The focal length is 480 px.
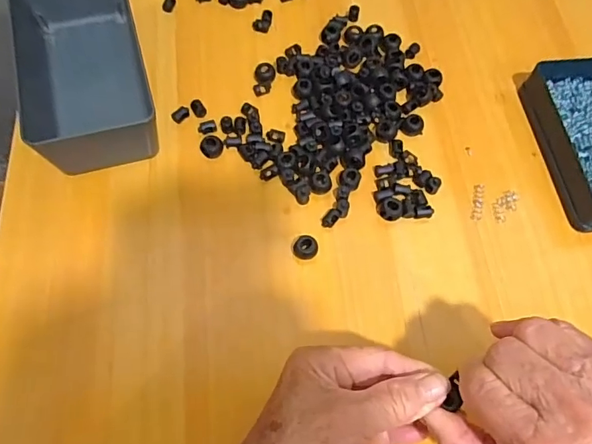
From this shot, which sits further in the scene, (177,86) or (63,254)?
(177,86)

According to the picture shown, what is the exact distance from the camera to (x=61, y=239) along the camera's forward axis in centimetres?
35.6

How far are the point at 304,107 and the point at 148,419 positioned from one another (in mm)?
268

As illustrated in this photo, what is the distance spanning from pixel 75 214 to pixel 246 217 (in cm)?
12.8

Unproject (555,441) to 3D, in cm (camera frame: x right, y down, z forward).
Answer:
(10.8, 9.2, 19.6)

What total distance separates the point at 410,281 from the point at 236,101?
20.9cm

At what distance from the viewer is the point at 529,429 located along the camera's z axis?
20.3cm

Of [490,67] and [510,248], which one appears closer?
[510,248]

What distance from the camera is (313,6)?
18.87 inches

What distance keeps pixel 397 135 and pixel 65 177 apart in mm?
271

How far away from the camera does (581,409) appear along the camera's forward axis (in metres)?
0.198

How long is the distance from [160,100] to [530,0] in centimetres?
37.5

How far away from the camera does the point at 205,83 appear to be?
42.9cm

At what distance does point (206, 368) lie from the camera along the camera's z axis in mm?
316

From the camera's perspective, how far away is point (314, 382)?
0.812 feet

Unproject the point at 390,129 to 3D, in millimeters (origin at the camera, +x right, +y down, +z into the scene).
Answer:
(77, -75, 396)

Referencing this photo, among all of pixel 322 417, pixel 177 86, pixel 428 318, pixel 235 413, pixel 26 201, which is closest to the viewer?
pixel 322 417

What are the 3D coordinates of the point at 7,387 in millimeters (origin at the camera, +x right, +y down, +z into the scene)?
(-182, 105, 305)

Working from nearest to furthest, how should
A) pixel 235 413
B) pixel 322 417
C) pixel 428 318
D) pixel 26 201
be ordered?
1. pixel 322 417
2. pixel 235 413
3. pixel 428 318
4. pixel 26 201

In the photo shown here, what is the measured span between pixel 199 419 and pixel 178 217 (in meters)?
0.147

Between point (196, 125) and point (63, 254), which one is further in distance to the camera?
point (196, 125)

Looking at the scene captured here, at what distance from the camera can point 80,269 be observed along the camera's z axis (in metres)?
0.347

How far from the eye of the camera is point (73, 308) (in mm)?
333
